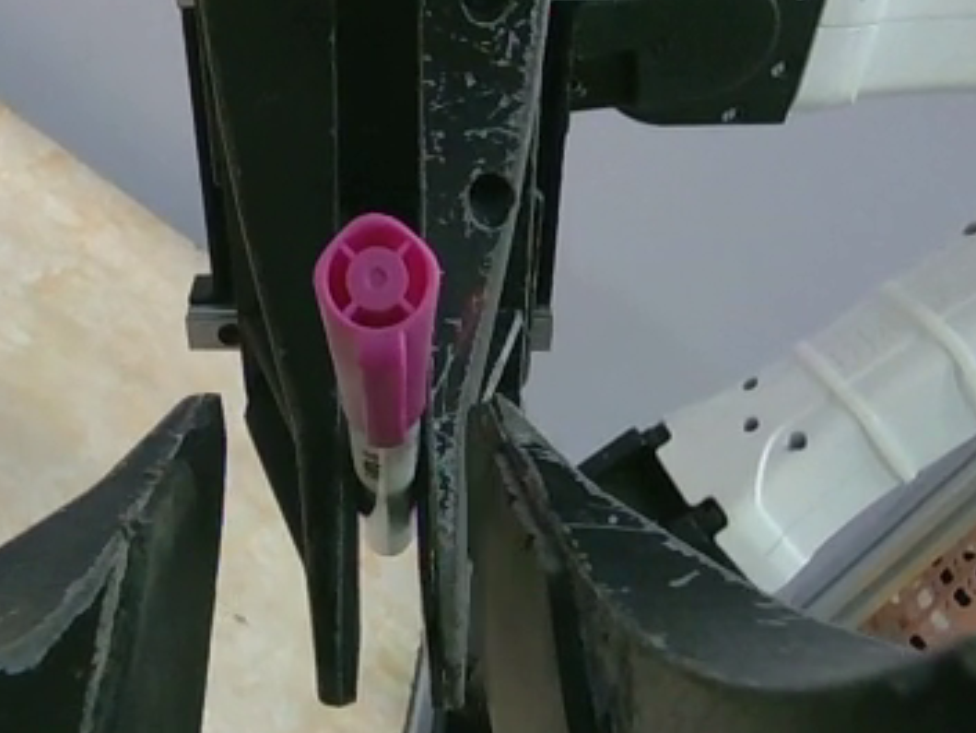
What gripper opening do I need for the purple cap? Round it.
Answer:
Approx. 1 cm
